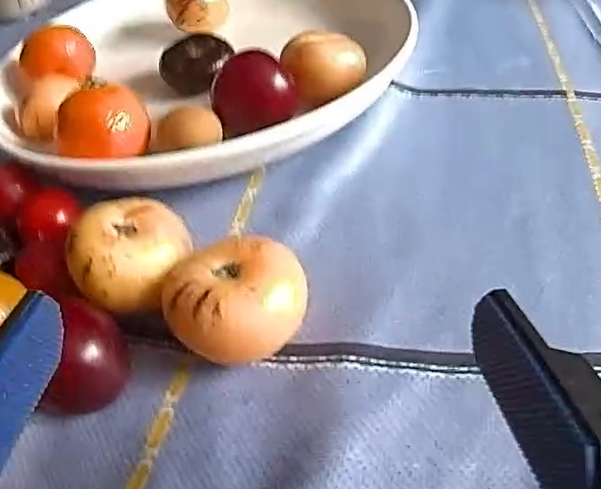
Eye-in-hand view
### Tell me which of the point at column 537, row 167 and the point at column 579, row 85 sits nearer to the lens. Reply in plain English.
The point at column 537, row 167 is nearer the lens.

### Estimate the real-world distance between the dark red plum seen at column 91, row 362 and the point at column 567, row 275. [inches] No need to be exact. Reply in plain English.
Approximately 7 inches.

### Can you tell how far the dark red plum seen at column 91, row 362 is from the camera (inches)? No need to be exact. Reply in plain English.
About 6 inches.

### how far away is the white oval bowl seen at column 364, row 89 from the point at column 13, row 17
[inches] No need to be exact. Reply in plain English.
Around 17 inches.

### Is the white oval bowl seen at column 364, row 89 nearer than 20 inches to the camera or not?
yep

### Quick one: depth of the point at column 13, row 17 (inches)? No need to be exact. Reply in plain English.
It's about 18 inches away.

